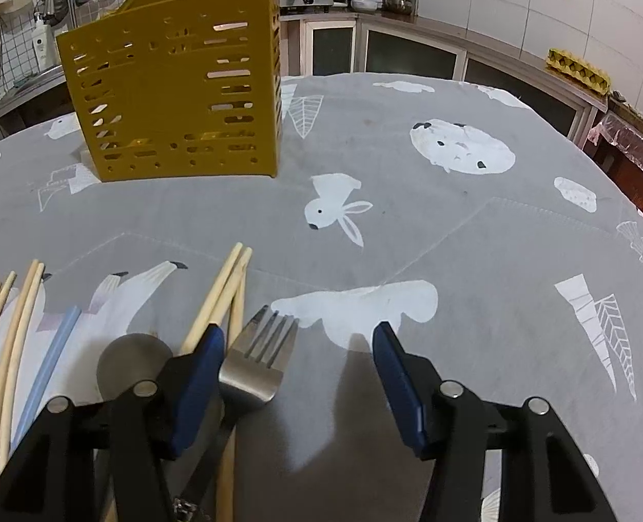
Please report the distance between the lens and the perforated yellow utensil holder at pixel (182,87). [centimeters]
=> 16.2 centimeters.
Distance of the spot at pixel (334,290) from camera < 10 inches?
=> Yes.
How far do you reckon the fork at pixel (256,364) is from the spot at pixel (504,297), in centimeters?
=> 13.3 centimeters.
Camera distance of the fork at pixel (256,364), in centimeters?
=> 12.1 centimeters.
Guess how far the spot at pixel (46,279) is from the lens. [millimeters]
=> 143 millimeters.
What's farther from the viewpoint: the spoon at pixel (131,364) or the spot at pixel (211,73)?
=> The spot at pixel (211,73).
